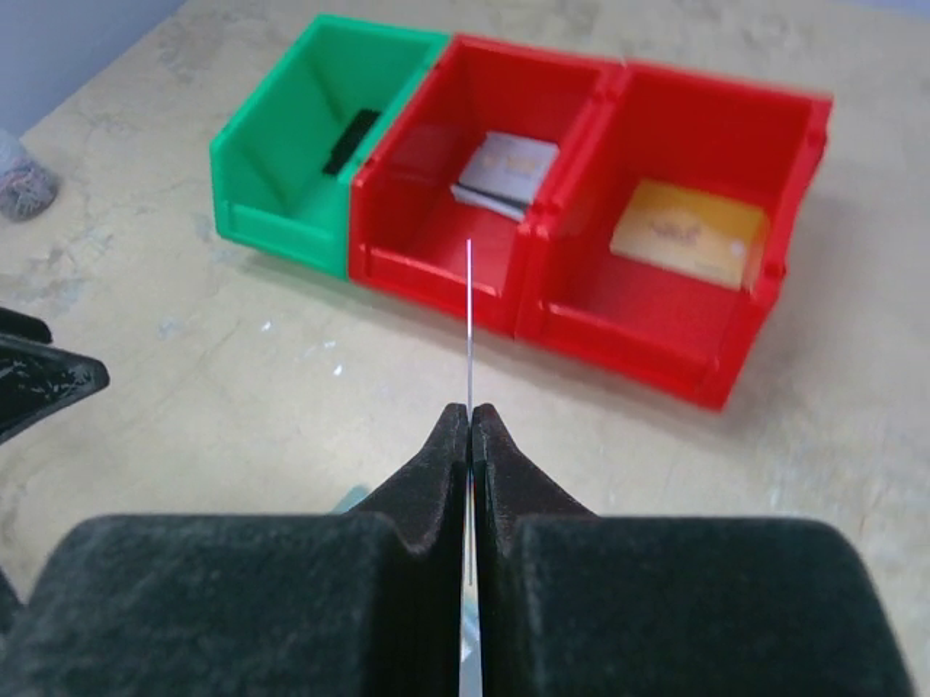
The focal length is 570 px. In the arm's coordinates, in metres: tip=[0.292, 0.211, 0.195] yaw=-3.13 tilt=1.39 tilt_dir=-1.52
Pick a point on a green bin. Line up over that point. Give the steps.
Green bin: pixel (285, 159)
Going straight down, the gripper lands at: (545, 543)
Offset right in the image ≈ -0.174 m
Offset up in the image ≈ 0.279 m
Image right, in the arm's axes = (cos(yaw), sin(yaw)) = (cos(-3.13), sin(-3.13)) = (-1.000, -0.012)
Image up, in the arm's axes = (-sin(yaw), cos(yaw)) = (0.012, -1.000)
Move = offset right × image right + offset up × image up = -0.174 × (-1.000, -0.012) + 0.279 × (0.012, -1.000) = (0.177, -0.277) m
Target = tip + move = (0.292, 0.211) + (0.177, -0.277) = (0.469, -0.066) m
Length of the move = √(0.177² + (-0.277)²) = 0.329 m
Lined up before the move (within 0.02 m)? 0.329 ≥ 0.02, so no
